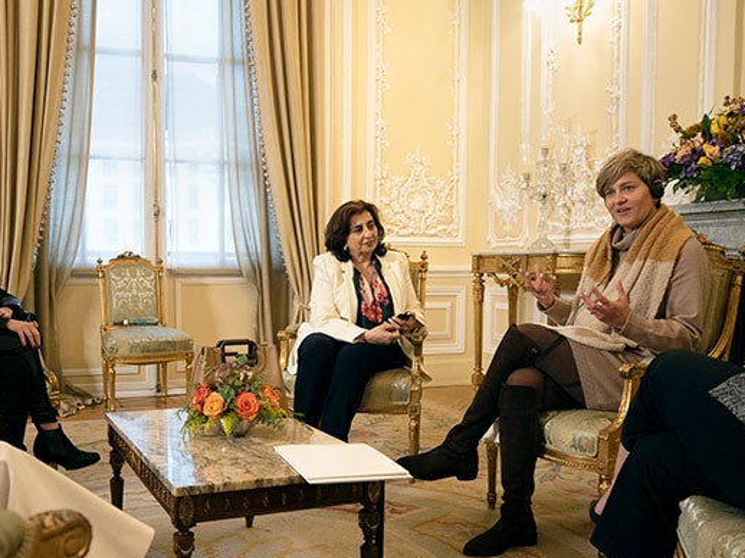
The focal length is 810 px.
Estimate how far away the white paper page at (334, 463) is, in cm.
197.9
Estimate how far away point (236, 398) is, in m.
2.309
